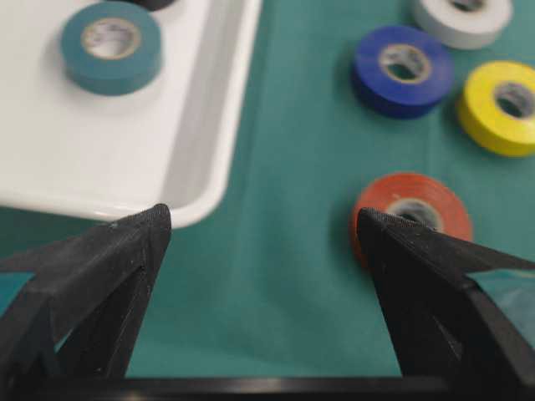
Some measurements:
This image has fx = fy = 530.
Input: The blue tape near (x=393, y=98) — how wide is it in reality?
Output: The width of the blue tape near (x=393, y=98) is 72 millimetres.
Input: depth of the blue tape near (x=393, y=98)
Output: The estimated depth of the blue tape near (x=393, y=98) from the camera is 375 millimetres.
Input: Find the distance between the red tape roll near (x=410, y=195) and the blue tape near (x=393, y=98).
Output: The segment joining the red tape roll near (x=410, y=195) and the blue tape near (x=393, y=98) has a length of 77 millimetres.
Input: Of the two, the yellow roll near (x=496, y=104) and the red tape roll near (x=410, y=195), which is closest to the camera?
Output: Between the yellow roll near (x=496, y=104) and the red tape roll near (x=410, y=195), the one more in the foreground is the red tape roll.
